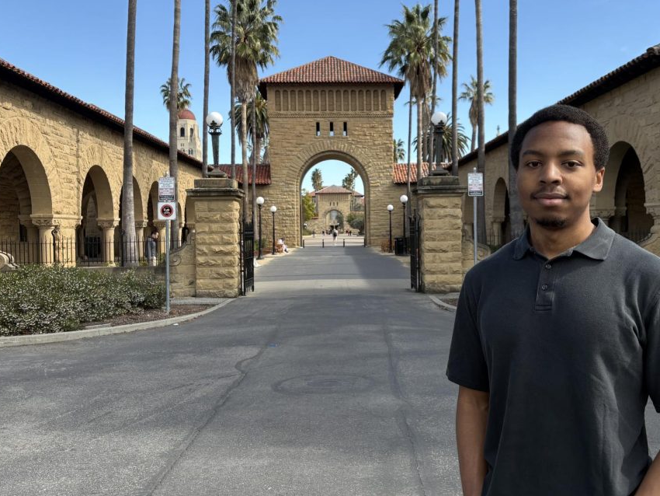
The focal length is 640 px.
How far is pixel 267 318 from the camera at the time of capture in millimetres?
12782

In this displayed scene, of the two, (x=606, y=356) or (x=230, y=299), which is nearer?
(x=606, y=356)

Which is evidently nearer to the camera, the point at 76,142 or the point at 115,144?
the point at 76,142

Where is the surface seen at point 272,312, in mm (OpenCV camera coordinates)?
(-1206, 1368, 13776)

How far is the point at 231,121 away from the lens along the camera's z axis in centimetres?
3660

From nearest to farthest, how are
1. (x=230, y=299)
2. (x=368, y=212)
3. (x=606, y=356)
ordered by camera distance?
1. (x=606, y=356)
2. (x=230, y=299)
3. (x=368, y=212)

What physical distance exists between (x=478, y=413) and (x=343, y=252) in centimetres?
4298

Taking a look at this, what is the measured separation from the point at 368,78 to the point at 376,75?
86cm

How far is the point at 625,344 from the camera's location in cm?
148

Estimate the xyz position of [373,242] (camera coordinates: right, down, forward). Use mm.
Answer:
(3582, -418, 51253)

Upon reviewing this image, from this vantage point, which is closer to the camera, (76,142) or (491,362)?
(491,362)

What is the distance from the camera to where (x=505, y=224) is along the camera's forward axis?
119ft

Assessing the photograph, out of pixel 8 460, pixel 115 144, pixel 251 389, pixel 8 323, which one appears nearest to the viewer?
pixel 8 460

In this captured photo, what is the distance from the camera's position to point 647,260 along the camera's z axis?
150 centimetres

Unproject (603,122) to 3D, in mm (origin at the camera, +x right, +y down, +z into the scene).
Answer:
(8276, -3796, 18568)

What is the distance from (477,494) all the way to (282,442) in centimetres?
363

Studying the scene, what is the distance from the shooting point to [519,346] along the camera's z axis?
1560 millimetres

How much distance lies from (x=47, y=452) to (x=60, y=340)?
590 centimetres

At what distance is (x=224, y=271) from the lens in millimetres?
17040

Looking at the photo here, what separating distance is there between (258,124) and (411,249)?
48.3 m

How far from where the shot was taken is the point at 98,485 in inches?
174

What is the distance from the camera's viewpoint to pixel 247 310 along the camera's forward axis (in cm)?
1423

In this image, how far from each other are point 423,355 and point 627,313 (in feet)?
23.7
